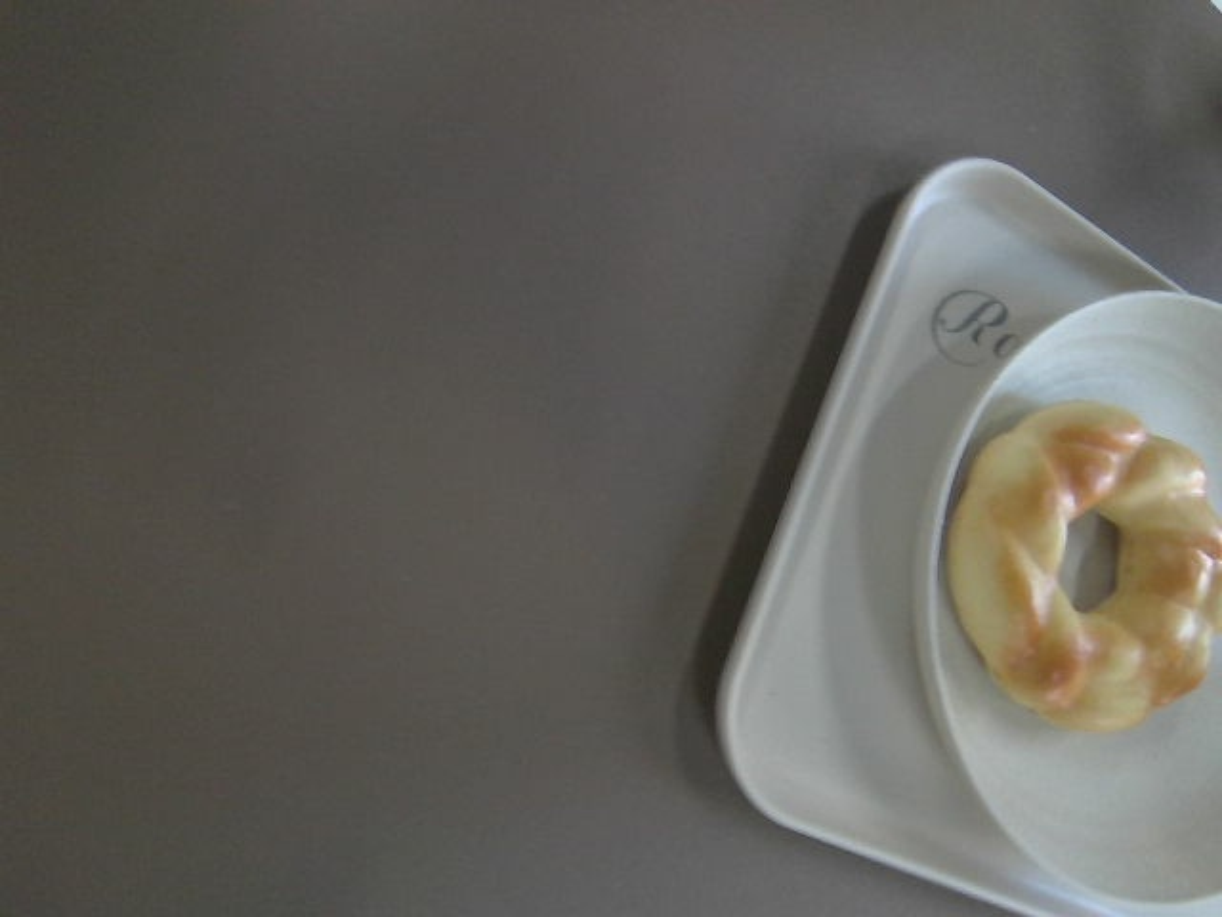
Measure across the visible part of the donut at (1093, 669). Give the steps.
Real span: about 10.7 cm
Edges: (1084, 402), (1084, 728)
Span in pixels = 728 - 402 = 326 px
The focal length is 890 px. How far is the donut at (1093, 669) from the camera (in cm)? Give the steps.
Depth = focal length * real span / span in pixels = 890 * 10.7 / 326 = 29.2 cm
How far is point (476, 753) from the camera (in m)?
0.24
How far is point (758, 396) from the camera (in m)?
0.27
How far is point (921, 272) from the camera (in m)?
0.29
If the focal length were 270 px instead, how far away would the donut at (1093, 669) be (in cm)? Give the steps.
Depth = focal length * real span / span in pixels = 270 * 10.7 / 326 = 8.9 cm
